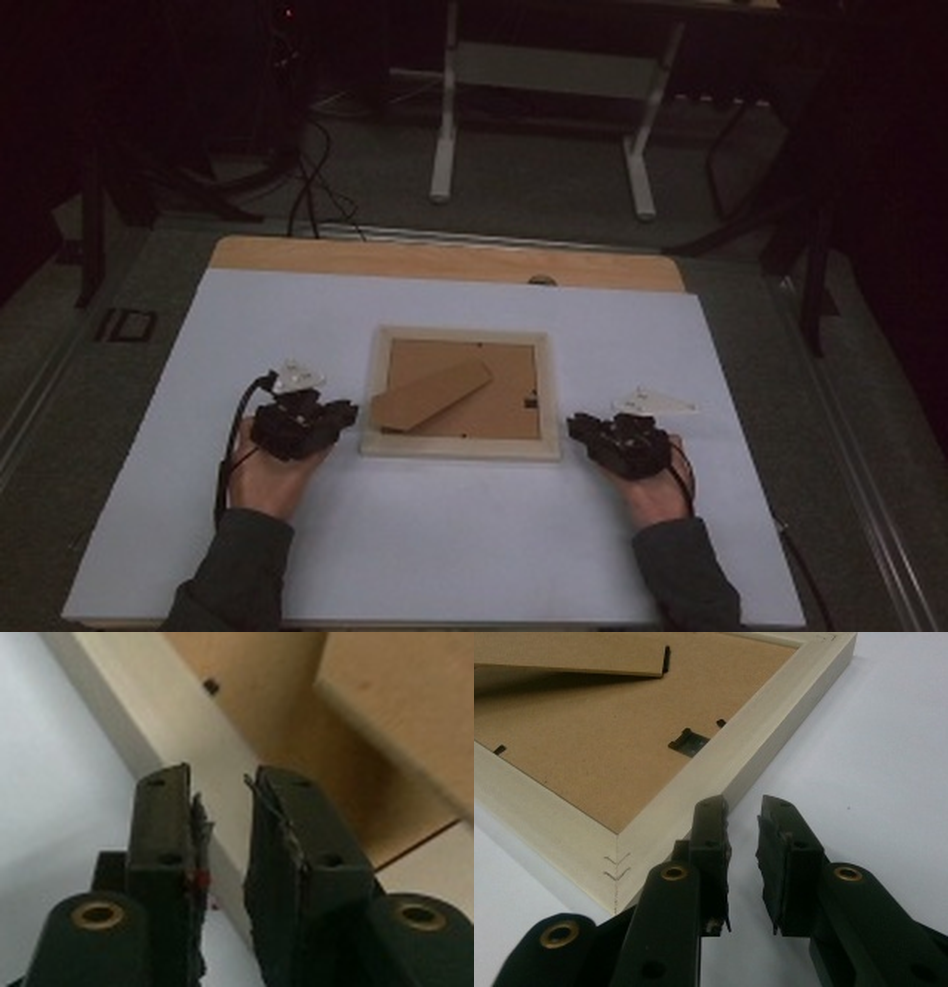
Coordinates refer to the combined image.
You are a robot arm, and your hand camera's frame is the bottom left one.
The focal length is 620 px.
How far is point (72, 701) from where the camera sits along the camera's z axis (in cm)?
17.1

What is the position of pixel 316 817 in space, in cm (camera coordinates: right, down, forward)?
(1.1, 0.1, 9.2)

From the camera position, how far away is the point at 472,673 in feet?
0.433

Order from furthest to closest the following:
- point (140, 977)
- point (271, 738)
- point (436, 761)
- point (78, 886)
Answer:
point (271, 738), point (78, 886), point (436, 761), point (140, 977)

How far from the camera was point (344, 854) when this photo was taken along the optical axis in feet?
0.266

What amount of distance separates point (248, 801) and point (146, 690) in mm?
41

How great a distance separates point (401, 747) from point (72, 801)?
8.7 centimetres

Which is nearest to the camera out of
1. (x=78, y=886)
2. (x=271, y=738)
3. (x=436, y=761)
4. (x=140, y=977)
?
(x=140, y=977)

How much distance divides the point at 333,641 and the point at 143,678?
0.057 m

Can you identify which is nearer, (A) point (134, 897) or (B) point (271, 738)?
(A) point (134, 897)

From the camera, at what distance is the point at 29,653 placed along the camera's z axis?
17.6 centimetres

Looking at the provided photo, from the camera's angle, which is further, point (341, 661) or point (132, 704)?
point (132, 704)

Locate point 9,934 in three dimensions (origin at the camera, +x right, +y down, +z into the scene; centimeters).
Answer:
(-5.2, 2.9, 13.6)

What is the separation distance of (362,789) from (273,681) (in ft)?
0.130

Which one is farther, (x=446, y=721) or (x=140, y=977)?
(x=446, y=721)

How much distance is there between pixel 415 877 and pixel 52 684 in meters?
0.111

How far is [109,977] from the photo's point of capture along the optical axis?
60mm

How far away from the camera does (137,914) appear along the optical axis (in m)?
0.071

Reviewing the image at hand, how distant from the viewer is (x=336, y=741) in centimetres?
17.3

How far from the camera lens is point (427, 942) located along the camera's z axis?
0.069 metres

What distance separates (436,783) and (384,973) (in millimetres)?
41

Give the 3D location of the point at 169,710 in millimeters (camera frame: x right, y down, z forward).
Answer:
(-18, -25, 156)

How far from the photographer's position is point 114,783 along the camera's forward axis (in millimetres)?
162
